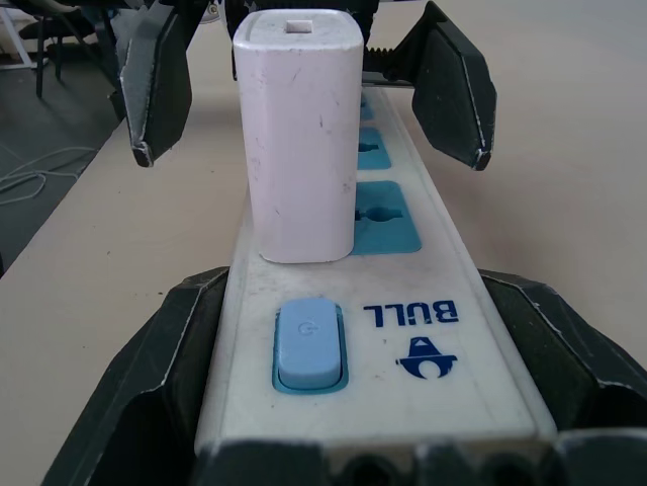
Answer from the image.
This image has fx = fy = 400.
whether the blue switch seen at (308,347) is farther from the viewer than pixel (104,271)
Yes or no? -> no
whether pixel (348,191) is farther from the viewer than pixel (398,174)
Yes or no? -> no
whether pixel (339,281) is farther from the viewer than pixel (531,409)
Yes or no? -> yes
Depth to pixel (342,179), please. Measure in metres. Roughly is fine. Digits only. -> 0.08
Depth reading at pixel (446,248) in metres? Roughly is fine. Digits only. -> 0.09
